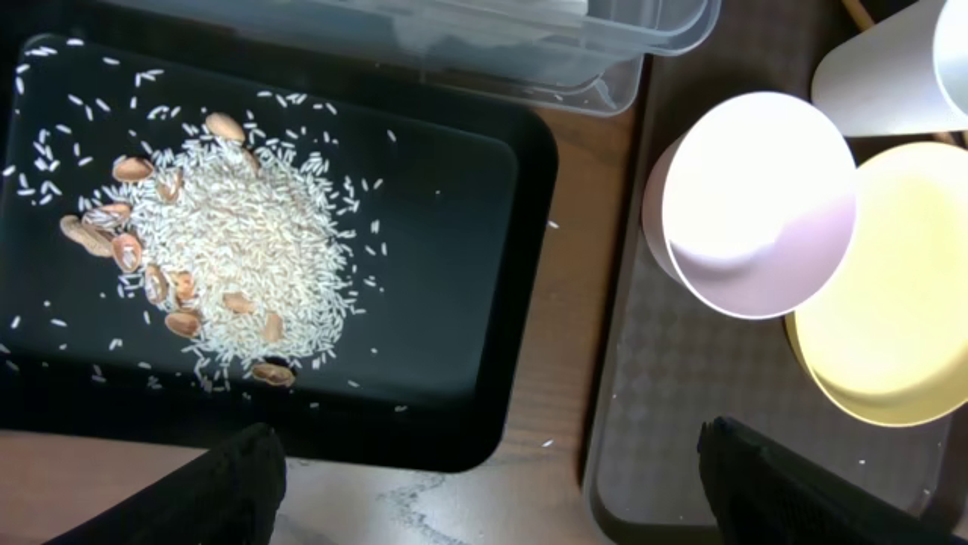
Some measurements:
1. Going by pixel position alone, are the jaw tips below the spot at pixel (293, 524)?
No
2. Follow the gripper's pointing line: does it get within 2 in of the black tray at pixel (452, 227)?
Yes
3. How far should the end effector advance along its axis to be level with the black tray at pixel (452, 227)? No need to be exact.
0.19 m
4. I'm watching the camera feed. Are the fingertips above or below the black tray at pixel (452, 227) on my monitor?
Below
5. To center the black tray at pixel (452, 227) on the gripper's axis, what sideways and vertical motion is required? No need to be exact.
Left 0.02 m and down 0.03 m
